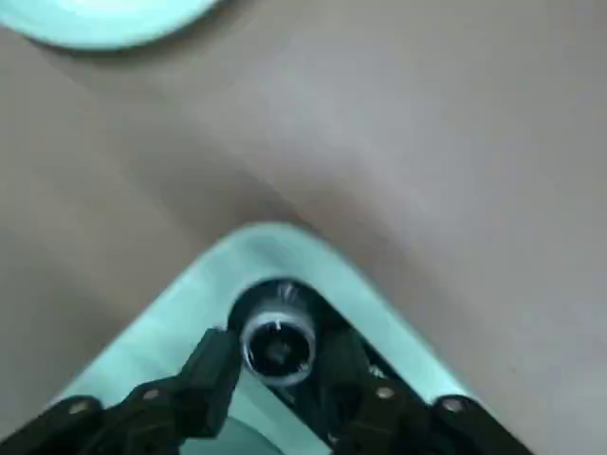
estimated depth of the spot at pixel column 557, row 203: 209 mm
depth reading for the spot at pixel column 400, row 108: 205 mm
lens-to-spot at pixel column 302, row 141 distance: 210 mm
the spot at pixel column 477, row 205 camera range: 211 mm
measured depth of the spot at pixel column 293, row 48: 202 mm
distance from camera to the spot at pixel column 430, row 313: 223 mm
